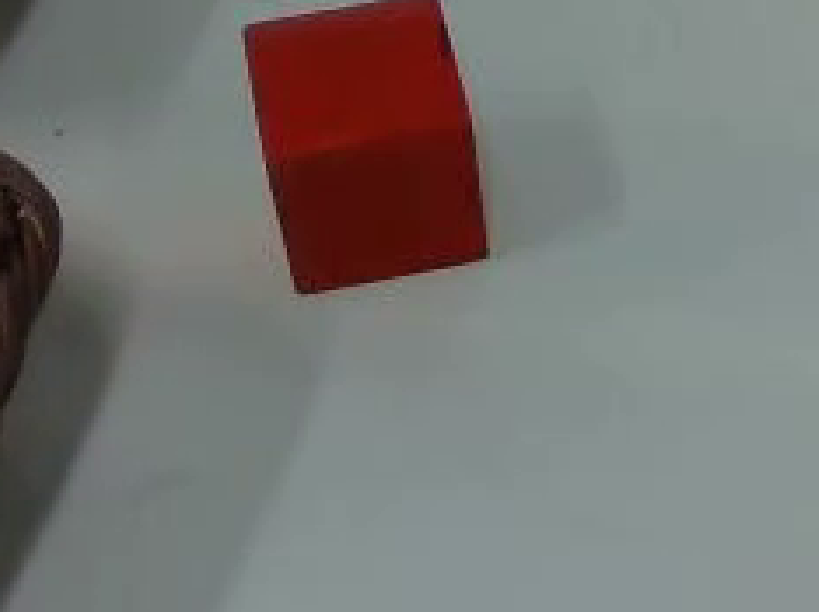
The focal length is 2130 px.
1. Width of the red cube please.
0.05 metres
